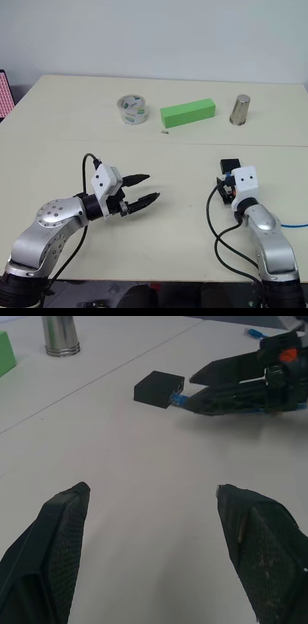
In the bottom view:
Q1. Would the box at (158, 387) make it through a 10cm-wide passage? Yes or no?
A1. yes

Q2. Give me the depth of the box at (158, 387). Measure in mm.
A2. ~297mm

